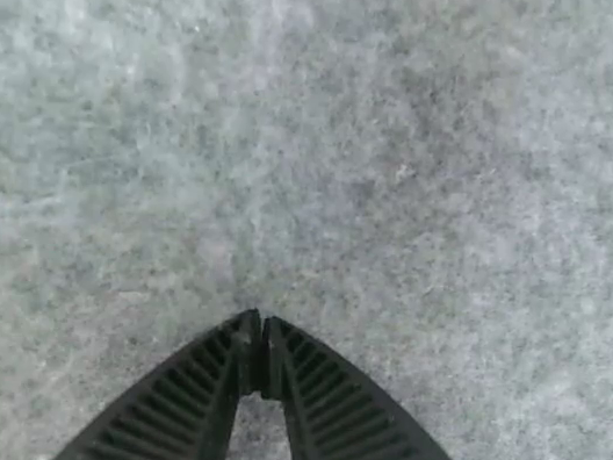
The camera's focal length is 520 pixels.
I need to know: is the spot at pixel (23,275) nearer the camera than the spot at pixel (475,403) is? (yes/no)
Yes.

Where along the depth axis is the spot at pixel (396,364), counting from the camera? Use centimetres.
13.1

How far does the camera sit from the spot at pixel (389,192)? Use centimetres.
12.9

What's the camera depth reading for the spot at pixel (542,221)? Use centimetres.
13.9

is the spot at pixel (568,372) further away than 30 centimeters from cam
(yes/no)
No.

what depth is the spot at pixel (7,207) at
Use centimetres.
10.9

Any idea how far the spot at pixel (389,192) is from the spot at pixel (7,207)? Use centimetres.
8.5

